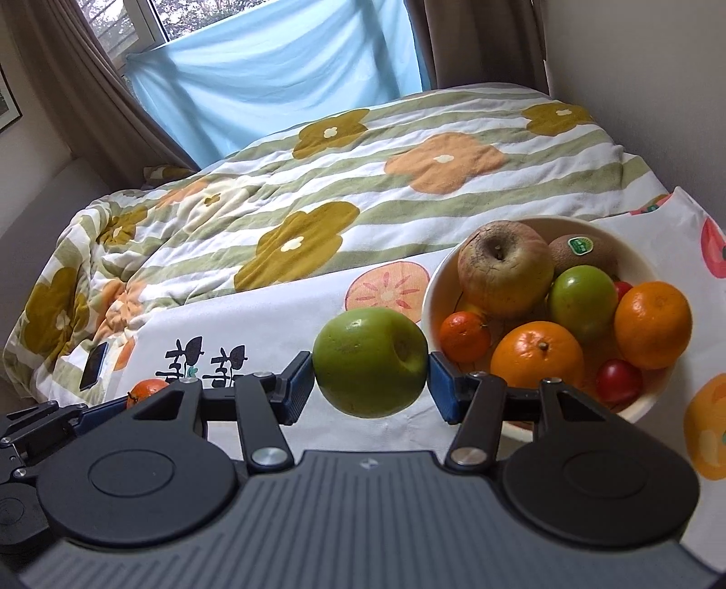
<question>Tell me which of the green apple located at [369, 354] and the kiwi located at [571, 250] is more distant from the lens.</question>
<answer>kiwi</answer>
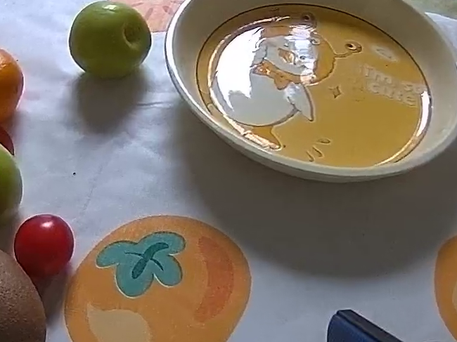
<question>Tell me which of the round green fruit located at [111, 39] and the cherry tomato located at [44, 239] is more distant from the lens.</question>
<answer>round green fruit</answer>
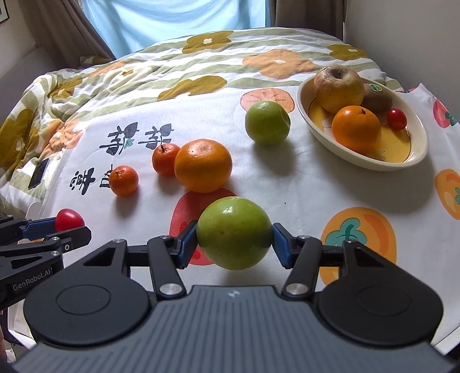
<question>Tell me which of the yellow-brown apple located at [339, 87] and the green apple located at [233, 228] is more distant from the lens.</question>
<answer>yellow-brown apple</answer>
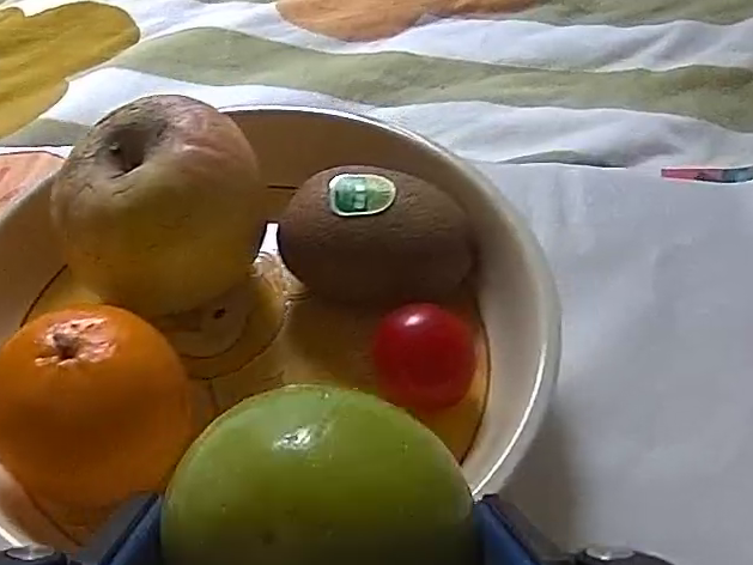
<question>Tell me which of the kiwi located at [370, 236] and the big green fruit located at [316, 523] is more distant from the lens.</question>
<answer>kiwi</answer>
